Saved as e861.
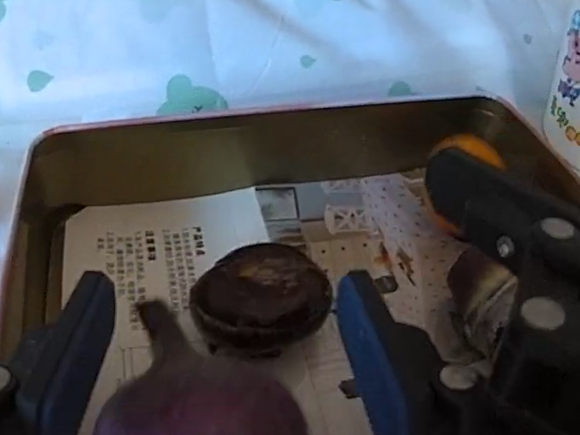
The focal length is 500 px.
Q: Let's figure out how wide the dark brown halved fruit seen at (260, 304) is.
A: I'd put it at 41 mm.
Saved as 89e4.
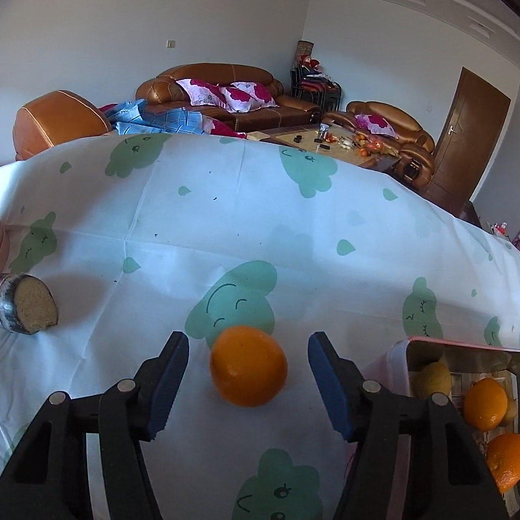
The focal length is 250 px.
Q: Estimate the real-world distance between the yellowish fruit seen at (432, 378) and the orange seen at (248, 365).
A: ~113 mm
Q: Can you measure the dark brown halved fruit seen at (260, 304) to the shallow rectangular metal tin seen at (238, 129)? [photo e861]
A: About 73 mm.
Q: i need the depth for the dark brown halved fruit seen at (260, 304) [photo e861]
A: Roughly 140 mm from the viewpoint.
